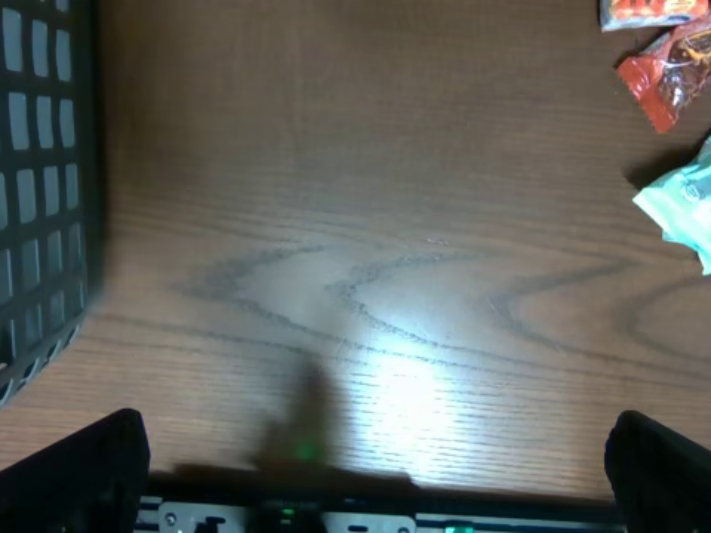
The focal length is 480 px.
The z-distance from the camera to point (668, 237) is 32.7 cm.
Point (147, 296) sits 36.4 cm from the camera.
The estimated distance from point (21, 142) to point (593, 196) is 34.0 cm.
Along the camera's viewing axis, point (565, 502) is 38.6 cm out.
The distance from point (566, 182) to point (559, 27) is 9.9 cm.
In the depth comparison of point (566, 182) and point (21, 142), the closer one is point (21, 142).
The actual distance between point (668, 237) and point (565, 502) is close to 22.8 cm.
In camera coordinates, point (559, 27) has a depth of 29.9 cm.
